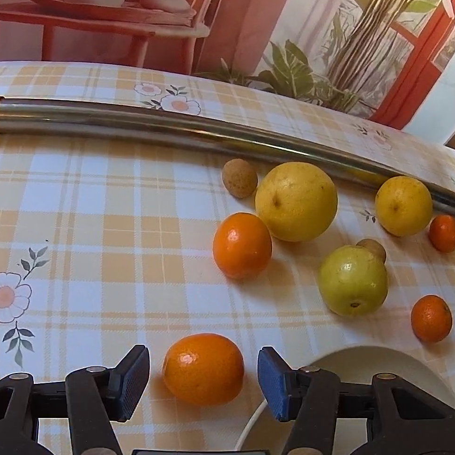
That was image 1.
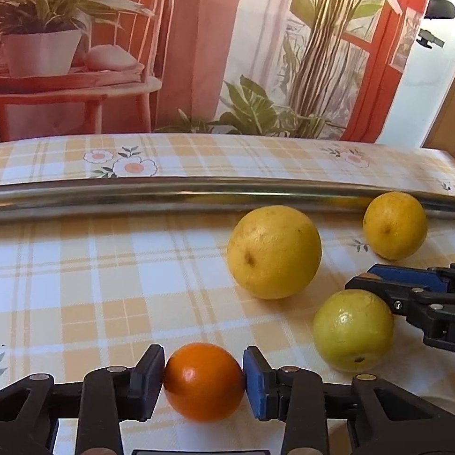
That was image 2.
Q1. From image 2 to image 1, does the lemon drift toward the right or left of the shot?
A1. Right.

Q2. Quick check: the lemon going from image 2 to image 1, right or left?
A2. Right.

